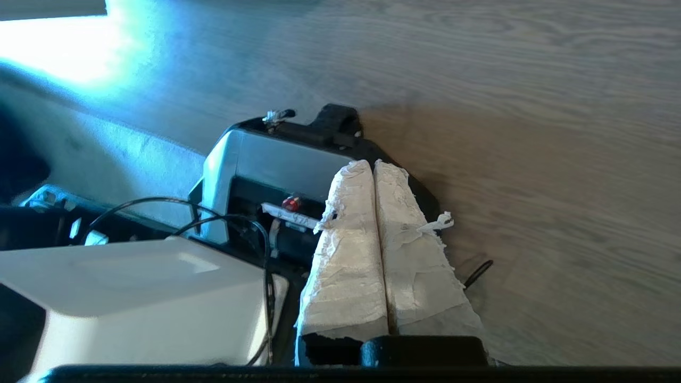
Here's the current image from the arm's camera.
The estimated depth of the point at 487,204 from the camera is 70.8 centimetres.
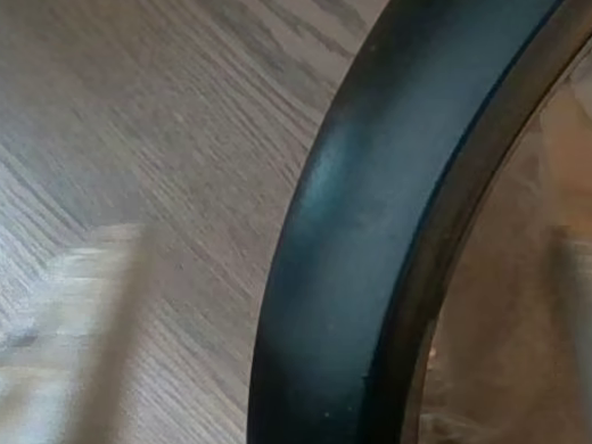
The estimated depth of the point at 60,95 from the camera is 47.2 centimetres.
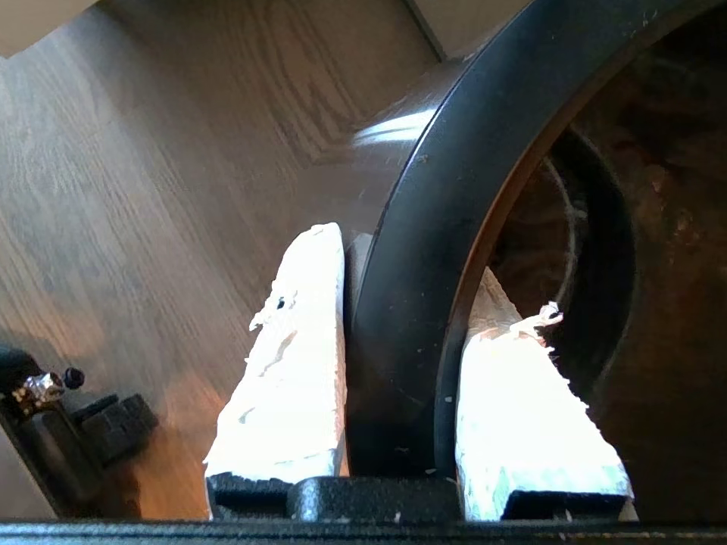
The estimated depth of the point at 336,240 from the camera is 11.2 centimetres.
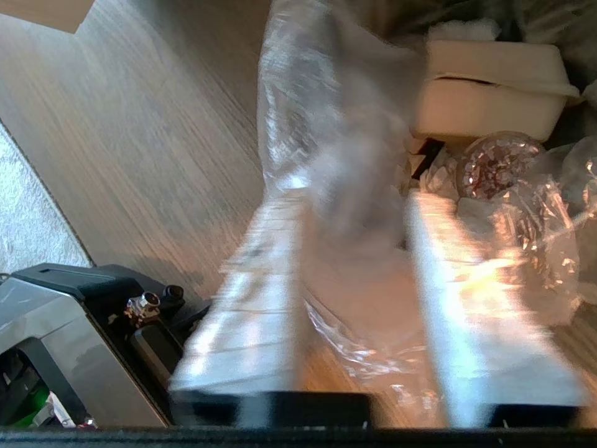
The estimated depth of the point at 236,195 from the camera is 64.4 centimetres.
